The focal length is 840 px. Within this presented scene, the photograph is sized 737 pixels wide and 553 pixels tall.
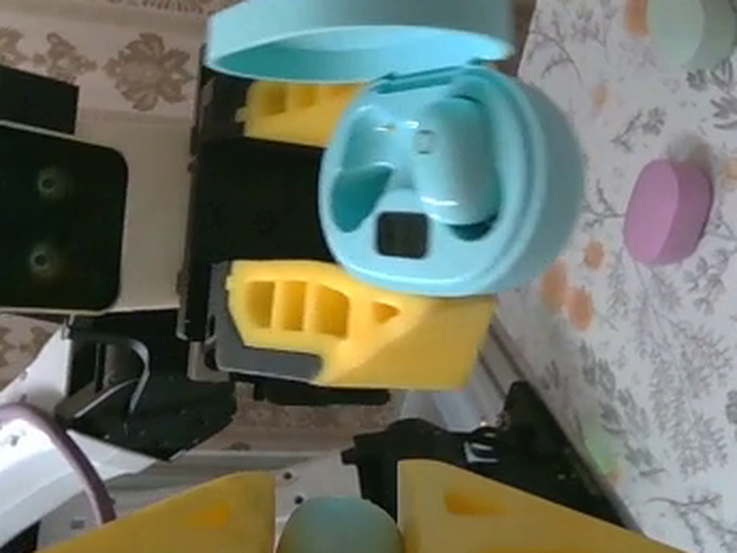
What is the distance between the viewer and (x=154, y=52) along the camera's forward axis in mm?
674

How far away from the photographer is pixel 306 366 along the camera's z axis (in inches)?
6.97

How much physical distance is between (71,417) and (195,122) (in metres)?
0.181

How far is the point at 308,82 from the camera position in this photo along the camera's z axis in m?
0.167

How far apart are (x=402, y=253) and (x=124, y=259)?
3.64 inches

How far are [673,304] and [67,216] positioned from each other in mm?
380

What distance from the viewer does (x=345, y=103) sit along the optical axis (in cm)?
17.3

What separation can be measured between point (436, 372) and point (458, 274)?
36 millimetres

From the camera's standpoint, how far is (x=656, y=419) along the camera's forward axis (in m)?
0.494

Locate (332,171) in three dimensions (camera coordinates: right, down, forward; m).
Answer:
(-0.008, -0.022, 0.170)

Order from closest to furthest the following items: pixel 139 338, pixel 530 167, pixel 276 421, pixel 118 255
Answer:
pixel 530 167, pixel 118 255, pixel 139 338, pixel 276 421

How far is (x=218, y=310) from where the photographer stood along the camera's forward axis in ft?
0.662

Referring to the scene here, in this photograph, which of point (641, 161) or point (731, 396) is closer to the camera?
point (731, 396)

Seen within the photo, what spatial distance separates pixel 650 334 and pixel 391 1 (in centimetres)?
42.3

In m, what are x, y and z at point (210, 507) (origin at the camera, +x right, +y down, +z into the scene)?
(-0.015, 0.022, 0.083)

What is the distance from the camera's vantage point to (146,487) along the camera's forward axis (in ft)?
2.564

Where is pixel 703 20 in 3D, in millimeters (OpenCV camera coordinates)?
(173, -132, 425)

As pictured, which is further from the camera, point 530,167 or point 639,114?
point 639,114

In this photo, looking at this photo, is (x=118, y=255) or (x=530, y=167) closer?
(x=530, y=167)

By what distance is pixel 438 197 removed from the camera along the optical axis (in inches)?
5.45

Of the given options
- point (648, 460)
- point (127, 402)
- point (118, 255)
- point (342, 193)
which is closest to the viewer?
point (342, 193)

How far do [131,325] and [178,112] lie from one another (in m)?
0.435

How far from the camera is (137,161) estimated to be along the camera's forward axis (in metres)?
0.219
